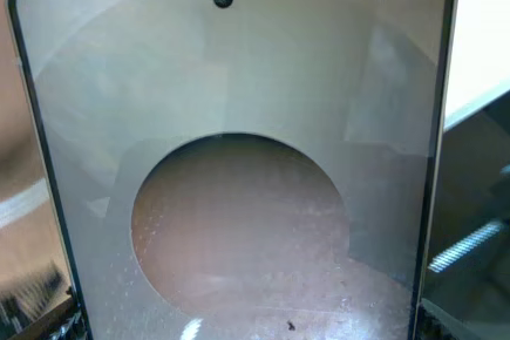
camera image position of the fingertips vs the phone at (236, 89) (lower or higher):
Lower
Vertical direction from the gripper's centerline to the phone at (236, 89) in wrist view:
Up
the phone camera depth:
2.8 inches
